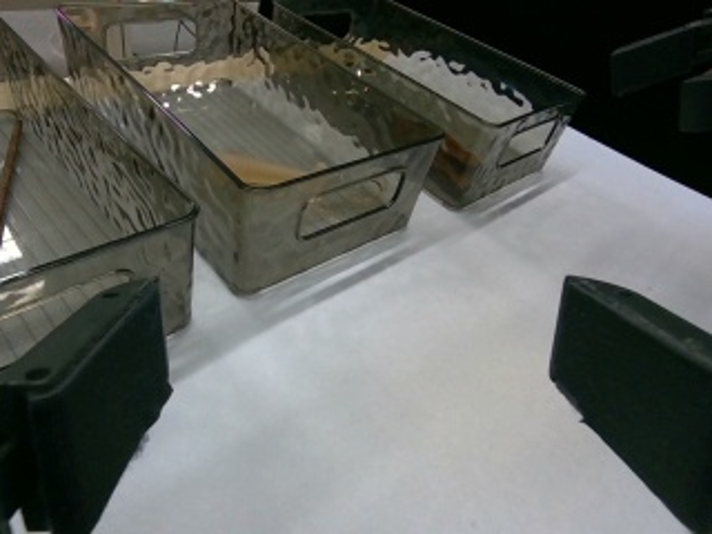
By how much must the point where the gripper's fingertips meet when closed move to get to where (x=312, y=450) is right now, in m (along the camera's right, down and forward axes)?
(-0.022, 0.076, 0.105)

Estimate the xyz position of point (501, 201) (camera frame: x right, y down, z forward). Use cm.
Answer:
(12.3, -5.6, 42.2)

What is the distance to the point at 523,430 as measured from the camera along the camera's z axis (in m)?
0.254

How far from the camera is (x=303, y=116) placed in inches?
16.11

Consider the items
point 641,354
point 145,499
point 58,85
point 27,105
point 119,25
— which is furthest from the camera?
point 119,25

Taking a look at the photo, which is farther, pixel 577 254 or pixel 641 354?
pixel 577 254

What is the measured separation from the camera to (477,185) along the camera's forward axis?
386 mm

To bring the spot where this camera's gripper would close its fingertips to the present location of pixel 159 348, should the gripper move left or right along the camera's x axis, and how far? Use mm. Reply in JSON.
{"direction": "left", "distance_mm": 40}

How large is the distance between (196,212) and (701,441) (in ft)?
0.603

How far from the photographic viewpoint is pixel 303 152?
1.321 feet

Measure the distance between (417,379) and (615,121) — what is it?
1.832 feet

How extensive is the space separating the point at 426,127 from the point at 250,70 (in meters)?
0.208

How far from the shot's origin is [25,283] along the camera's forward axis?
16.1 cm

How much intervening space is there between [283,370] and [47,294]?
4.57 inches

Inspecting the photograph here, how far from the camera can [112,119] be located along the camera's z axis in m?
0.322

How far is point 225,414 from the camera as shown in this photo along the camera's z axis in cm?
22.1

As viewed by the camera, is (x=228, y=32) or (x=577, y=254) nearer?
(x=577, y=254)

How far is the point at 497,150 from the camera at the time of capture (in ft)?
1.211

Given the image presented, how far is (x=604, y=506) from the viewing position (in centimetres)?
23.3

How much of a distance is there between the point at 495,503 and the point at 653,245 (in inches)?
11.85

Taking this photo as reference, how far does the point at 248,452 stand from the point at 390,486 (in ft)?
0.213

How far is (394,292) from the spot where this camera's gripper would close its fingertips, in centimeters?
19.6

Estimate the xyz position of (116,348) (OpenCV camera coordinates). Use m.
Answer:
(-0.039, 0.013, 0.075)

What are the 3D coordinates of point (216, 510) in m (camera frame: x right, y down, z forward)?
(-0.056, 0.098, 0.190)

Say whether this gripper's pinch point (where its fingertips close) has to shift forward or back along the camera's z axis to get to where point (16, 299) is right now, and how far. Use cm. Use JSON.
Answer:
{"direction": "forward", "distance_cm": 4.8}

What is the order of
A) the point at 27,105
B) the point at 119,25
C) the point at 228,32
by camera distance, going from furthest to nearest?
the point at 228,32 → the point at 119,25 → the point at 27,105

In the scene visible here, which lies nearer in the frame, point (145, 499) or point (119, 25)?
point (145, 499)
